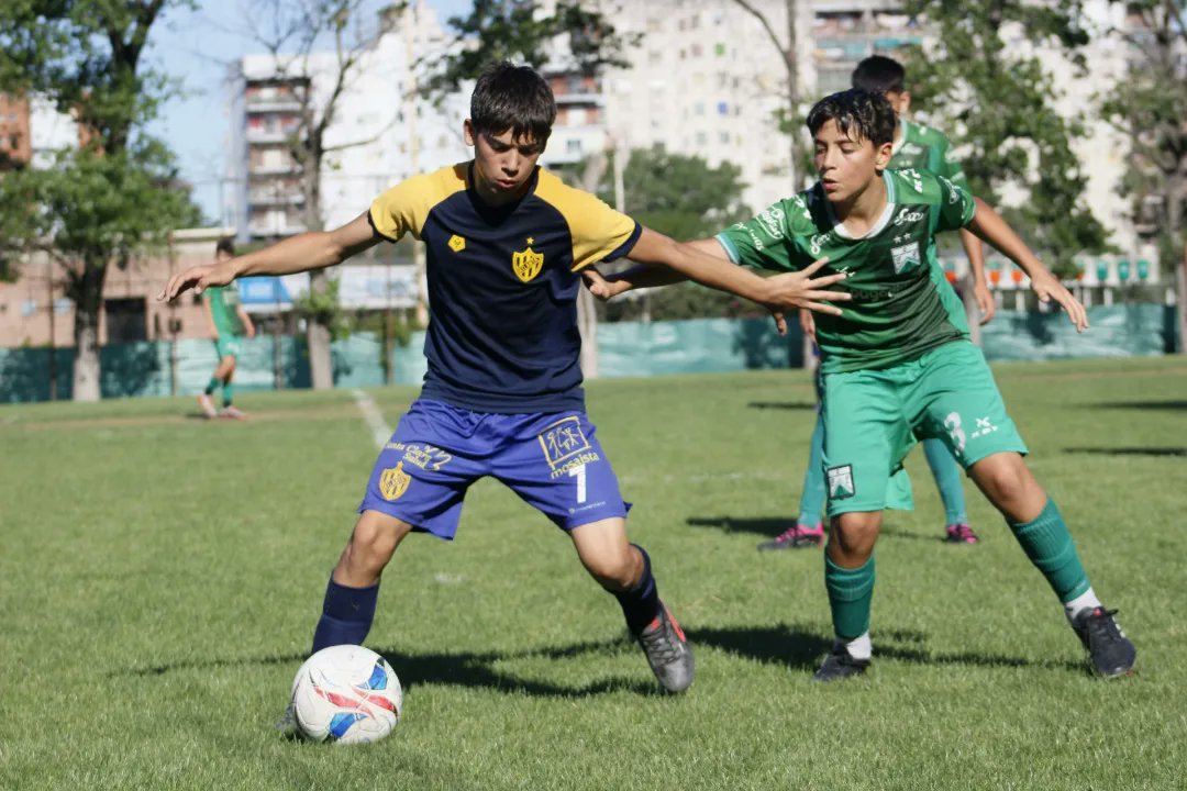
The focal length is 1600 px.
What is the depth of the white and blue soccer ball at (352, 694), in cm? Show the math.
Endpoints: (290, 696), (403, 695)
Actual size ~ 32.8 cm
Size in the image = sqrt((403 - 290)**2 + (696 - 695)**2) = 113 px
Distance = focal length * actual size / size in the image = 1600 * 32.8 / 113 = 464.4 cm
